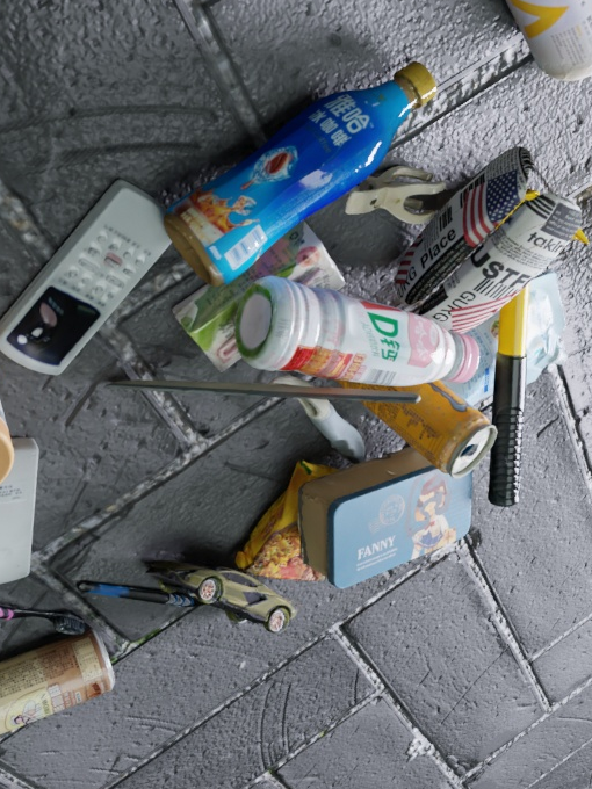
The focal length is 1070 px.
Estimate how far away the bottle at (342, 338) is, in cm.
81.0
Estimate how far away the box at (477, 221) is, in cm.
84.8
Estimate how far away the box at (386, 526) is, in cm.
96.4
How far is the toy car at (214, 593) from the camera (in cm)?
96.8
